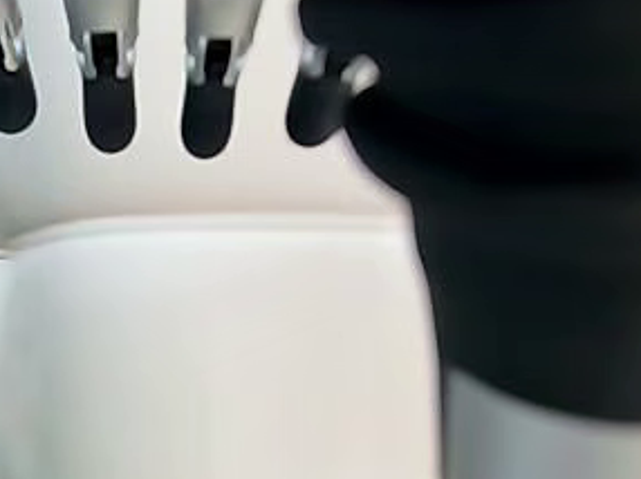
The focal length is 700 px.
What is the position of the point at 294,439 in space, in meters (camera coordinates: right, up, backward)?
(-0.013, -0.098, -0.341)

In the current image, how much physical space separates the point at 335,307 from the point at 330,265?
0.070ft

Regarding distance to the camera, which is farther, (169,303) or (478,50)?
(169,303)

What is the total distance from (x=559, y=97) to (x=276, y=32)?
31.2 centimetres

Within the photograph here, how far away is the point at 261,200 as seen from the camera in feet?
1.126

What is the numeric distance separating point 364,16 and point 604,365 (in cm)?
3.8

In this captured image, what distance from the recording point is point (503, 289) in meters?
0.067

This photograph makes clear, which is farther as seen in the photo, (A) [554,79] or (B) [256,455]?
(B) [256,455]

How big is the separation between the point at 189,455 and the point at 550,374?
0.288 metres

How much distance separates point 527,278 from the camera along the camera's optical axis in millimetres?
66

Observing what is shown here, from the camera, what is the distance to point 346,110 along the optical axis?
79 millimetres

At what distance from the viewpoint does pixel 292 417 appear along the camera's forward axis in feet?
1.120

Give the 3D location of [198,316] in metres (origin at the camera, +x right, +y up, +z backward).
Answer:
(-0.059, -0.038, -0.333)

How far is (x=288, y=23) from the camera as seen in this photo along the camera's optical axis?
355 mm

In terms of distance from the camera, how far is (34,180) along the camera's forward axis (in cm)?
37.2

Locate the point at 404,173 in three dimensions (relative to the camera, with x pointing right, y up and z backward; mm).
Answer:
(8, 6, -71)

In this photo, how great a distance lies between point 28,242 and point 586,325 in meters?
0.359

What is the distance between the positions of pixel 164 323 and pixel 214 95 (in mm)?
186

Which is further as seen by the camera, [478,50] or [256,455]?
[256,455]

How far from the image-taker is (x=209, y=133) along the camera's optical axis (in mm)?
197

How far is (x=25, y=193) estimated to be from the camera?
0.375 metres
